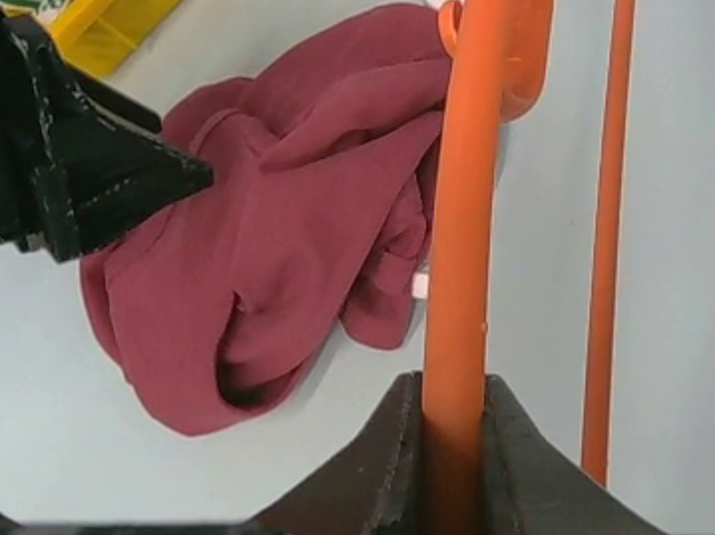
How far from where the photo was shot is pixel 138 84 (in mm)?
540

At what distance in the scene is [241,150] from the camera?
0.424m

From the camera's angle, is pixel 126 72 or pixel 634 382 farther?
pixel 126 72

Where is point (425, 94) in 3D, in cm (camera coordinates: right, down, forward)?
(3.4, -8.4, 38.2)

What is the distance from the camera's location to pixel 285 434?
43.1cm

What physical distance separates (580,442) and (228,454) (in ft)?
0.643

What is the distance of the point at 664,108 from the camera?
1.280 feet

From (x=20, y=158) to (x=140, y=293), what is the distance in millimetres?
112

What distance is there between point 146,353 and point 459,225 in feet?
1.075

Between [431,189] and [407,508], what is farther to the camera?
[431,189]

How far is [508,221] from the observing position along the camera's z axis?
0.409 m

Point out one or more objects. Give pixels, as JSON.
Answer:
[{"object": "hanger", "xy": [469, 156]}]

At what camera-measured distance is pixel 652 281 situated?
37.1cm

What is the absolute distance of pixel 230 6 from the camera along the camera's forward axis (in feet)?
1.727

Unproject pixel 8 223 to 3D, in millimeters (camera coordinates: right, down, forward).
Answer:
(-142, -18, 340)

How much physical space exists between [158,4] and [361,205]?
25.2cm

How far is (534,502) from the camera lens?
0.271 ft

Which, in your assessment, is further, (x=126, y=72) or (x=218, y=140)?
(x=126, y=72)
